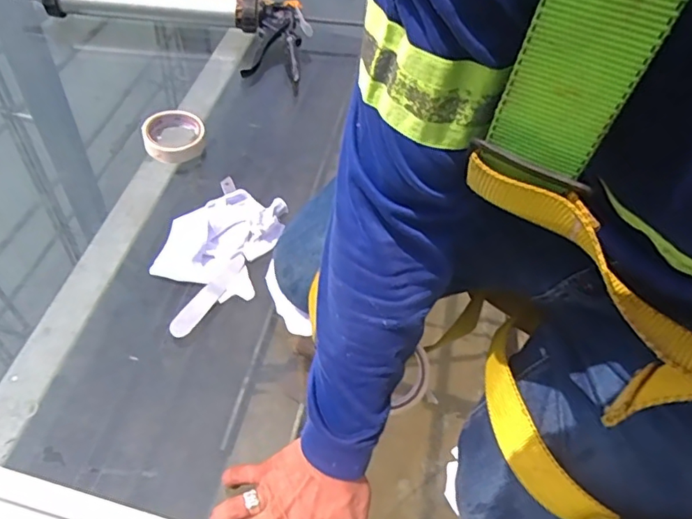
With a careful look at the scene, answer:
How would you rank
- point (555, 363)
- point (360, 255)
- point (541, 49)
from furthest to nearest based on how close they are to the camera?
point (555, 363), point (360, 255), point (541, 49)

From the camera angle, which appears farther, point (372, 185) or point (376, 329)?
point (376, 329)

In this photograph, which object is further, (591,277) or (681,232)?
(591,277)

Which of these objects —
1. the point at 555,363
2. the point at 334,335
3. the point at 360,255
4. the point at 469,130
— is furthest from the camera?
the point at 555,363

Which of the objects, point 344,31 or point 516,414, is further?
point 344,31

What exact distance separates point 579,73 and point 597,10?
0.079ft

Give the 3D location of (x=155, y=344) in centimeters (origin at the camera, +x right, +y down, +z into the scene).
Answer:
(-22.3, 10.0, 58.8)

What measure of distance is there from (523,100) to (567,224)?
0.229 ft

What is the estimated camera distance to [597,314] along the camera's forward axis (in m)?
0.43

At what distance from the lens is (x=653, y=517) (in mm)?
399

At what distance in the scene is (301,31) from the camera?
0.99 metres

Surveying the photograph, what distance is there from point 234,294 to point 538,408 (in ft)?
1.20

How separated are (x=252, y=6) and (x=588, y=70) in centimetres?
89.1

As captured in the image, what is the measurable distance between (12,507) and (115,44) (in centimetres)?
88.5

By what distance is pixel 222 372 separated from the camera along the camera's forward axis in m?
0.59

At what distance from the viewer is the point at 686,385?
0.23 meters

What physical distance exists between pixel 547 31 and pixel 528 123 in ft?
0.13

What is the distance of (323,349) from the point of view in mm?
407

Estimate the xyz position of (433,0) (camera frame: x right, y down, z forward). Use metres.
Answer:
(0.035, -0.107, 0.226)

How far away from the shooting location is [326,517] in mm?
446

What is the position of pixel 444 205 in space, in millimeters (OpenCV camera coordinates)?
(58, -32, 324)

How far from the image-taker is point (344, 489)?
17.74 inches

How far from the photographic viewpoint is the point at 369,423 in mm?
427
